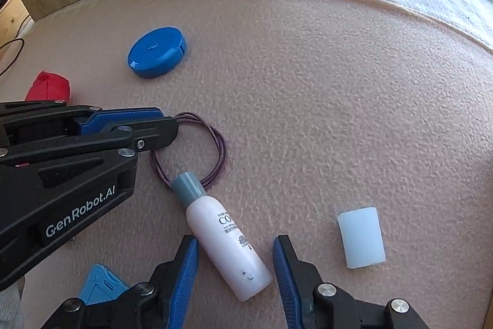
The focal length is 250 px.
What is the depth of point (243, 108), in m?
0.152
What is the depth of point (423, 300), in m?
0.097
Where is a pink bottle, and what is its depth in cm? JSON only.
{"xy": [226, 241], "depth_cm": 11.3}
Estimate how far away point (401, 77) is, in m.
0.136
